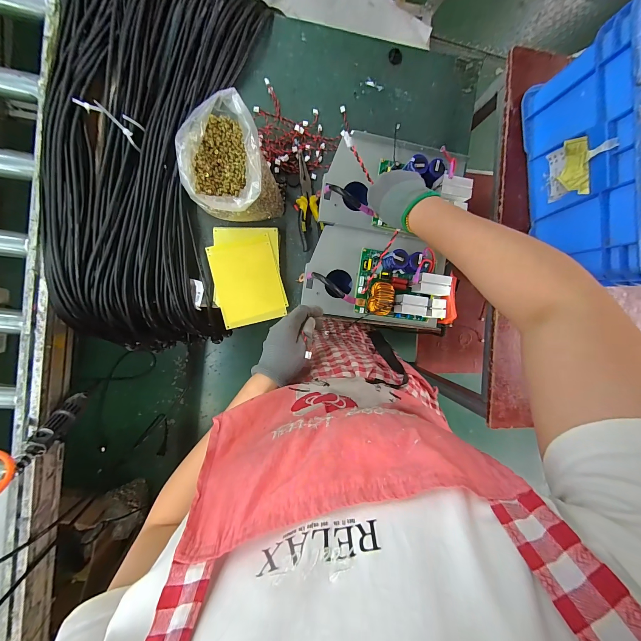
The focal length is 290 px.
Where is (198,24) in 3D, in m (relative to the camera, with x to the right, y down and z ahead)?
(-0.228, -0.555, 0.540)

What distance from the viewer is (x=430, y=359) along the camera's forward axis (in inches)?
43.16

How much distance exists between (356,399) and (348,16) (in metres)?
1.461

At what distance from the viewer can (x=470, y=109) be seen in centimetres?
64.6

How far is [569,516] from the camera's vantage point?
0.513 ft

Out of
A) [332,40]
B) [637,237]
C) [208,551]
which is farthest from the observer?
[332,40]

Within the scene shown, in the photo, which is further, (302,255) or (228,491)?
(302,255)

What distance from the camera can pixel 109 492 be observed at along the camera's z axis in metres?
1.190

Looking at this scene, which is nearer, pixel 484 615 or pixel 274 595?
pixel 484 615

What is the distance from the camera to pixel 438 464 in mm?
193

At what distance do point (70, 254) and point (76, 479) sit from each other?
1.158 m

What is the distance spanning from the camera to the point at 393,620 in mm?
140

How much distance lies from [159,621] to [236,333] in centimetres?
123.2

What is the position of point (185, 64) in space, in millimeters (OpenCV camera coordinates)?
(-252, -477, 536)

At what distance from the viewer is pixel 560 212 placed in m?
0.546

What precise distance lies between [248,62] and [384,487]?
0.755 m

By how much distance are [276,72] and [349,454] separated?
71.8 centimetres

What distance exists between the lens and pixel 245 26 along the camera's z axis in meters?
0.566

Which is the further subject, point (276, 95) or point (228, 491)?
point (276, 95)

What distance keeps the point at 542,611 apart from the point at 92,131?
0.808m

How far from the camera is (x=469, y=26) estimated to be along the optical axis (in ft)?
4.510

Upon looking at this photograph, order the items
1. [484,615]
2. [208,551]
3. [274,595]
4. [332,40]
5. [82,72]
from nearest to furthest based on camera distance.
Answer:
[484,615], [274,595], [208,551], [82,72], [332,40]

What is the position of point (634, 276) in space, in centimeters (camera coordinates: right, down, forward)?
(48.7, -6.9, 44.7)
